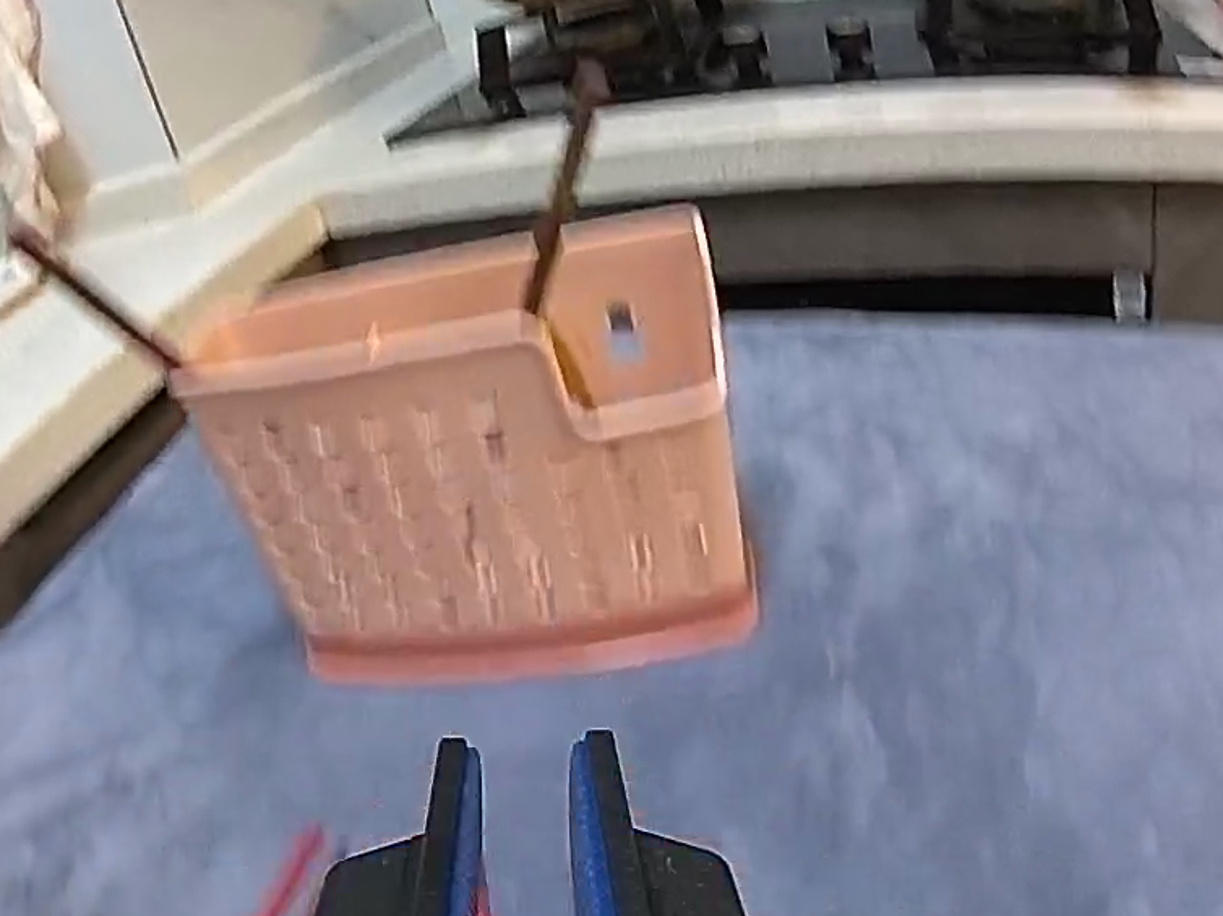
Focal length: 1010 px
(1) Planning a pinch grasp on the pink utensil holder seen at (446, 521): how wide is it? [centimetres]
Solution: 17.7
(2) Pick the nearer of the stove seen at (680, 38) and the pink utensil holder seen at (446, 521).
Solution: pink utensil holder
